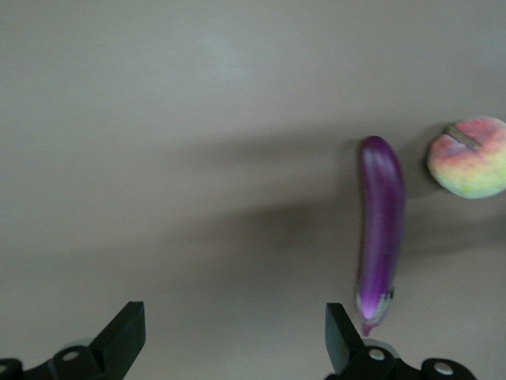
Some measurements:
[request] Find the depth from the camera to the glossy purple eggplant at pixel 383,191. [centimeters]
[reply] The depth is 31.6 centimeters.
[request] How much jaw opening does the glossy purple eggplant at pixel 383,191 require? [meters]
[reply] Close to 0.042 meters.
